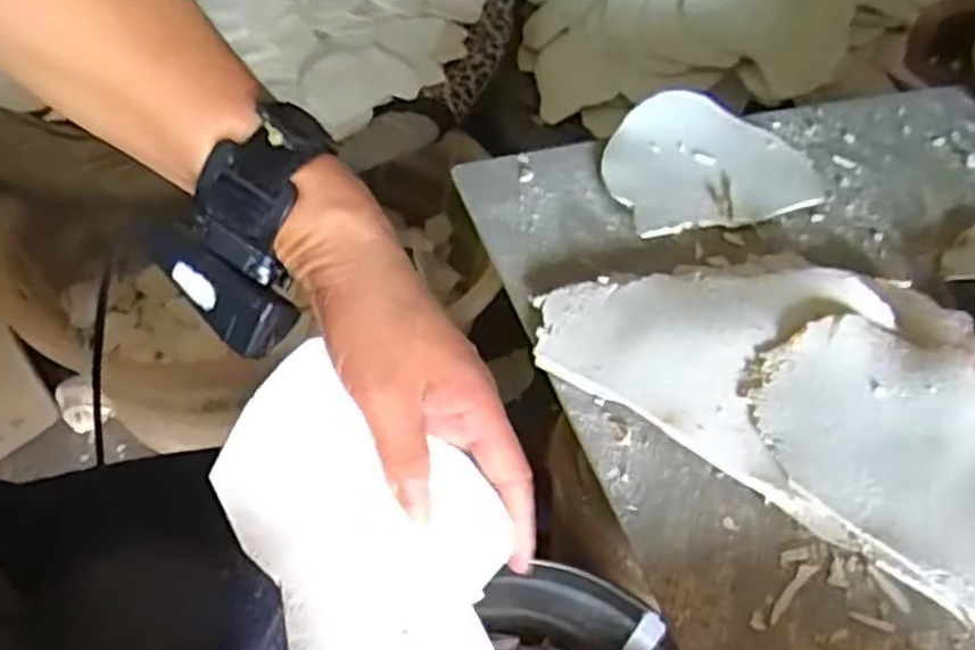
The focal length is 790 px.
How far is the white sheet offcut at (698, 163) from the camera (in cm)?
56.9
